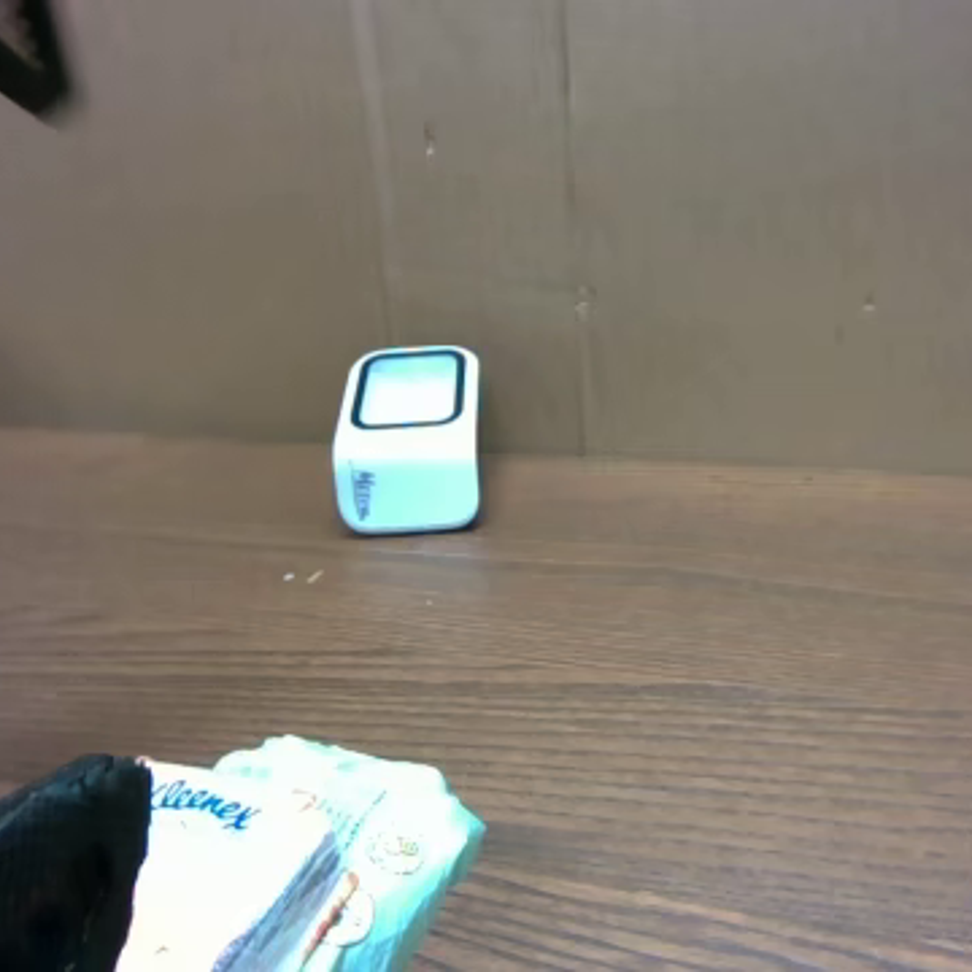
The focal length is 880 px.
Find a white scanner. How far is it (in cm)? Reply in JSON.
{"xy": [409, 438], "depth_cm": 54.2}
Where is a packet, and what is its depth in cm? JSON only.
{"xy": [292, 851], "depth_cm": 16.7}
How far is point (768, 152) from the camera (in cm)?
54.3
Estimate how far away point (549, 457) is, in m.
0.66
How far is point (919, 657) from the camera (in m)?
0.41
